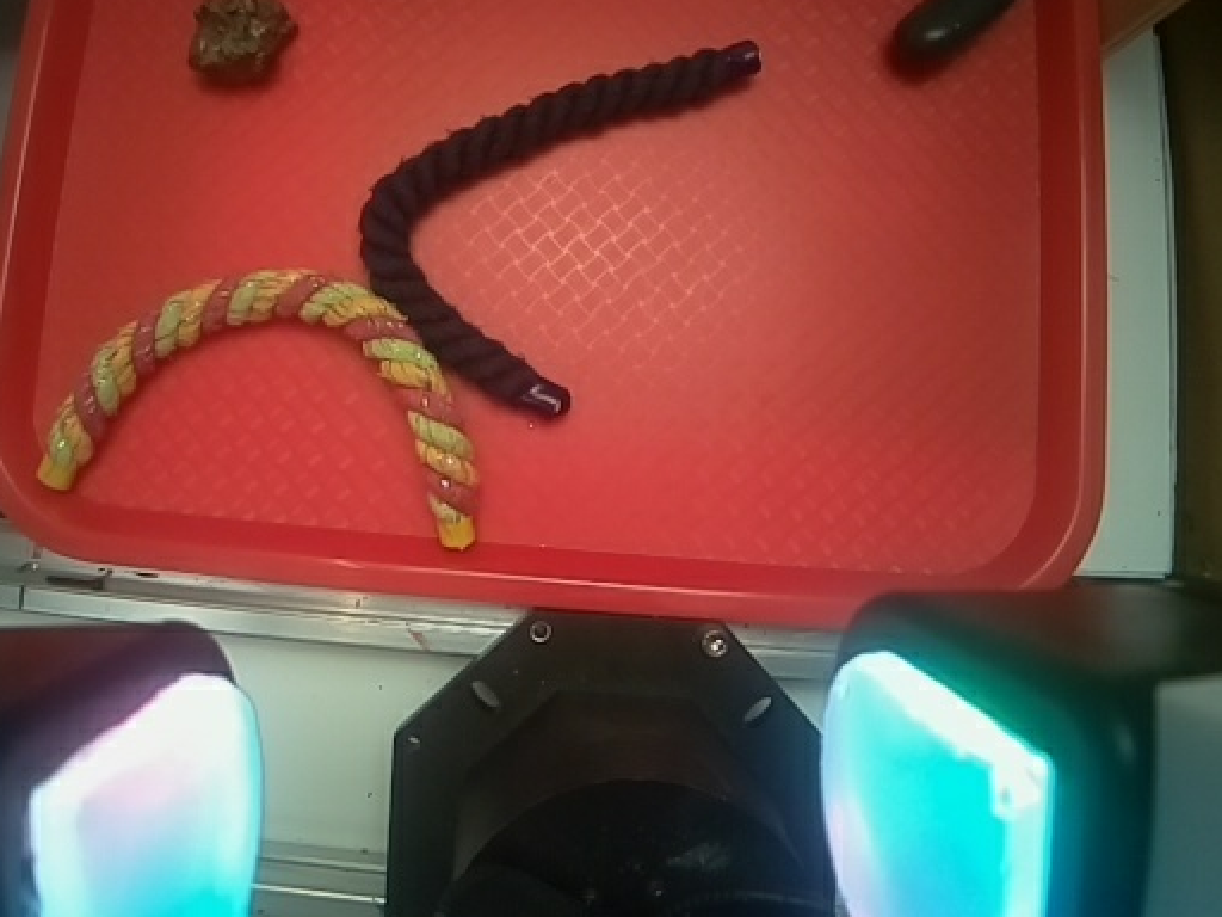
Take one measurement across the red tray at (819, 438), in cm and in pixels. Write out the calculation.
True size ~ 41.1 cm
Edges: (5, 158), (1104, 254)
Size in the image = sqrt((1104 - 5)**2 + (254 - 158)**2) = 1103 px
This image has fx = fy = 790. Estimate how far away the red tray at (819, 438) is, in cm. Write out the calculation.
Depth = focal length * true size / size in the image = 790 * 41.1 / 1103 = 29.4 cm
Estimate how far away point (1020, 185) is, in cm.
28.7
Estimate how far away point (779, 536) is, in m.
0.279
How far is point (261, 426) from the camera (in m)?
0.288
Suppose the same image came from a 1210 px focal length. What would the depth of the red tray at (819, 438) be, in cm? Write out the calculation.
Depth = focal length * true size / size in the image = 1210 * 41.1 / 1103 = 45.1 cm
